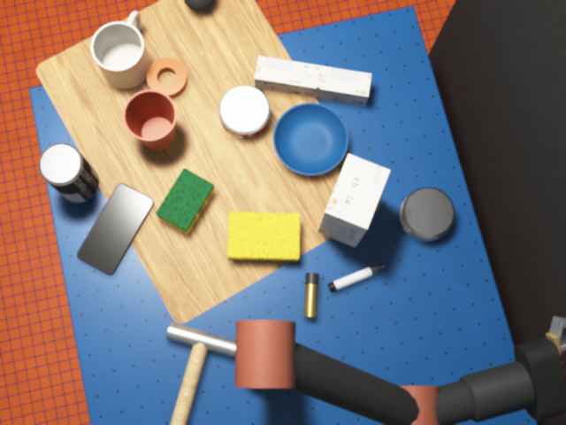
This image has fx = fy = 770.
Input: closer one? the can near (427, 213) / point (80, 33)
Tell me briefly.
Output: The can near (427, 213), it seems.
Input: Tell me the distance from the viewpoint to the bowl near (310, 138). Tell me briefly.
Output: I'd say 129 cm.
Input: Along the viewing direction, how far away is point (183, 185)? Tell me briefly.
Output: Around 124 cm.
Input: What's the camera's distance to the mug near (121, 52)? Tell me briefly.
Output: It's about 131 cm away.
